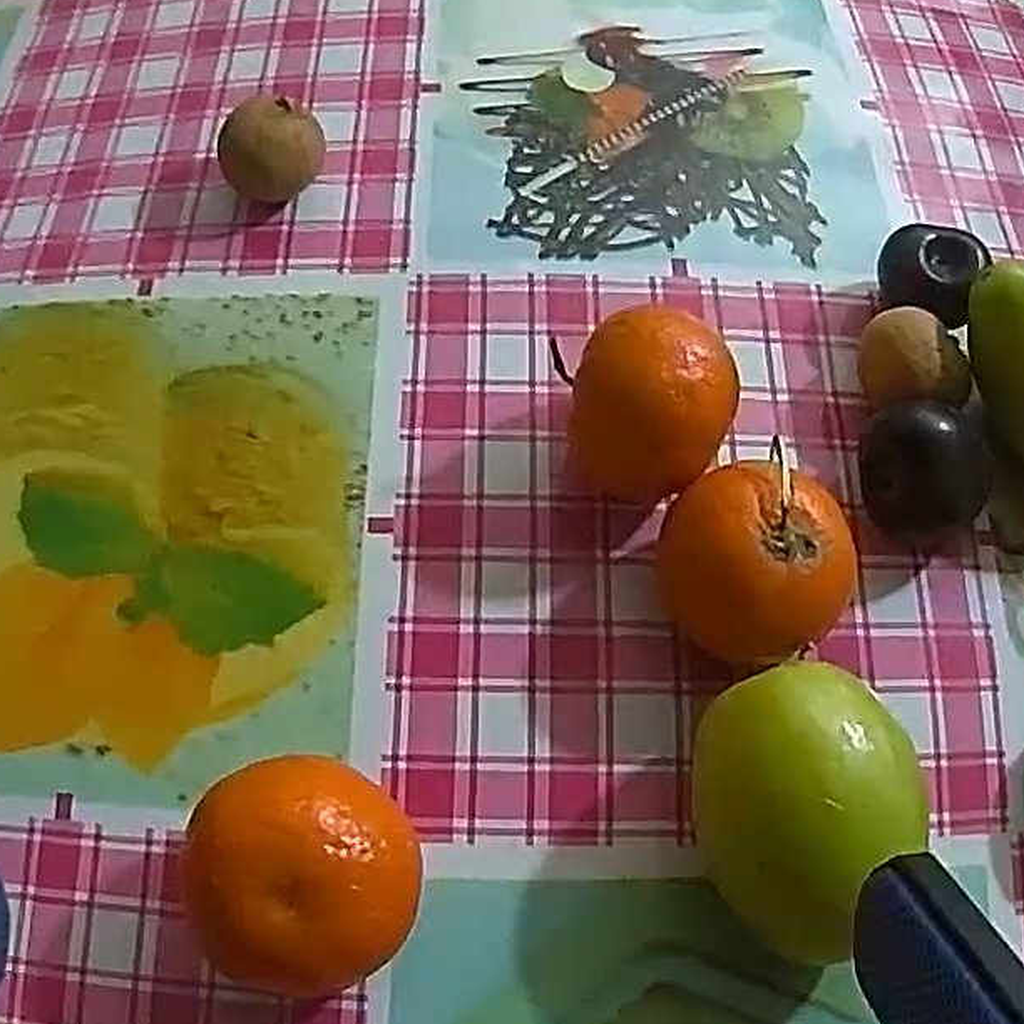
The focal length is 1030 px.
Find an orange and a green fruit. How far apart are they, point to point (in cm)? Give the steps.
Orange: pixel (300, 859), depth ~ 14.9 cm
Green fruit: pixel (810, 792), depth ~ 14.5 cm
Difference in the image plane ~ 7.7 cm
Depth difference = 14.9 - 14.5 = 0.4 cm
Total distance = sqrt(difference in the image plane**2 + depth difference**2) = sqrt(7.7**2 + 0.4**2) = 7.7 cm
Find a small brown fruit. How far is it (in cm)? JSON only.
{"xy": [271, 143], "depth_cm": 21.8}
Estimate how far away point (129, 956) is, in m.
0.17
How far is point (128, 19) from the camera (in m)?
0.27
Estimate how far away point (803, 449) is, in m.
0.21
